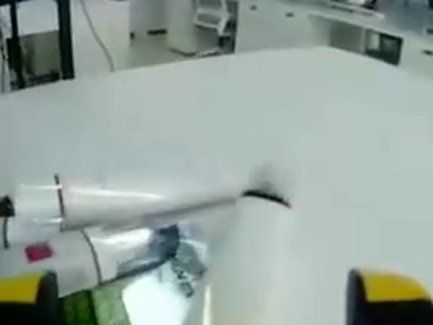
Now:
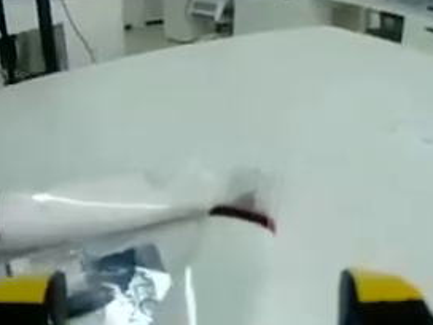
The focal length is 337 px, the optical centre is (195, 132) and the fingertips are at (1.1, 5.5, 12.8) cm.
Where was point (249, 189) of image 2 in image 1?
[273, 182]
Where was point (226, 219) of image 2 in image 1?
[257, 200]
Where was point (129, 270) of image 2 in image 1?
[174, 241]
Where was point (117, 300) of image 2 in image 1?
[166, 264]
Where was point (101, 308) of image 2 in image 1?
[152, 270]
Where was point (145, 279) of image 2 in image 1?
[189, 249]
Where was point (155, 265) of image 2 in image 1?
[197, 238]
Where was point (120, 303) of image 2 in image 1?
[169, 266]
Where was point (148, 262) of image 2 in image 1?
[190, 235]
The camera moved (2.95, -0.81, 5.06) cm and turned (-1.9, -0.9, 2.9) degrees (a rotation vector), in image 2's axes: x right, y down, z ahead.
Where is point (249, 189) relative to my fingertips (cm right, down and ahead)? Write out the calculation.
Match in image 1: (273, 182)
Lens distortion: small
Without the rotation = (273, 182) rotated by (1.9, 0.9, -2.9) degrees = (280, 167)
Shift in x = 280 - 249 = 31 px
Pixels from centre = 280 - 195 = 85 px
Depth = (focal length * move right - pixels from centre * move ahead) / shift = (337 * 2.95 - 85 * 5.06) / 31 = (994.15 - 430.1) / 31 = 564.05 / 31 = 18.2 cm
Right of the camera = (x - centre x) * depth / focal length = (249 - 195) * 18.2 / 337 = 2.9 cm
Down from the camera = (y - centre y) * depth / focal length = (189 - 132) * 18.2 / 337 = 3.1 cm
From the fingertips = (right, down, depth) - fingertips = (2.9, 3.1, 18.2) - (1.1, 5.5, 12.8) = (1.8, -2.4, 5.4) cm
Would the fingertips close on that exact spot? no
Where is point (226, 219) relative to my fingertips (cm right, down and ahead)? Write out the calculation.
Match in image 1: (257, 200)
Lens distortion: small
Without the rotation = (257, 200) rotated by (1.9, 0.9, -2.9) degrees = (265, 185)
Shift in x = 265 - 226 = 39 px
Pixels from centre = 265 - 195 = 70 px
Depth = (focal length * move right - pixels from centre * move ahead) / shift = (337 * 2.95 - 70 * 5.06) / 39 = (994.15 - 354.2) / 39 = 639.95 / 39 = 16.4 cm
Right of the camera = (x - centre x) * depth / focal length = (226 - 195) * 16.4 / 337 = 1.5 cm
Down from the camera = (y - centre y) * depth / focal length = (219 - 132) * 16.4 / 337 = 4.2 cm
From the fingertips = (right, down, depth) - fingertips = (1.5, 4.2, 16.4) - (1.1, 5.5, 12.8) = (0.4, -1.3, 3.6) cm
Would the fingertips close on that exact spot? no
